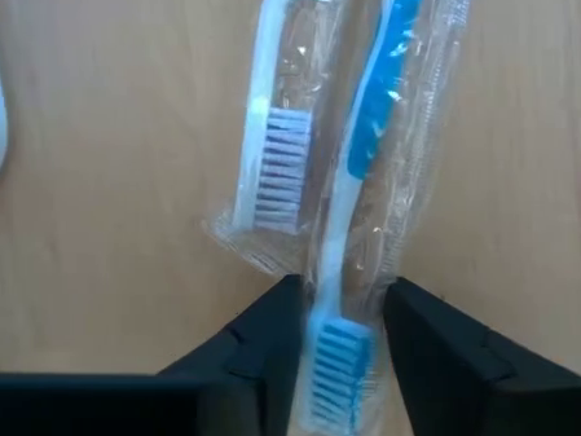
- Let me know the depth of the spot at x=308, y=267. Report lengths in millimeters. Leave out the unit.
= 95
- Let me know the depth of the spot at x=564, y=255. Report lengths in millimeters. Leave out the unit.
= 90
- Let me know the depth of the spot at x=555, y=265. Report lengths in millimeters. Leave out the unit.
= 90
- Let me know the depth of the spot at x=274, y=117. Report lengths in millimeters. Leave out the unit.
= 95
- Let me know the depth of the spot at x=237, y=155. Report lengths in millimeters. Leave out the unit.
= 100
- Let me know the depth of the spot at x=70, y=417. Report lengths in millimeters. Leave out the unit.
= 36
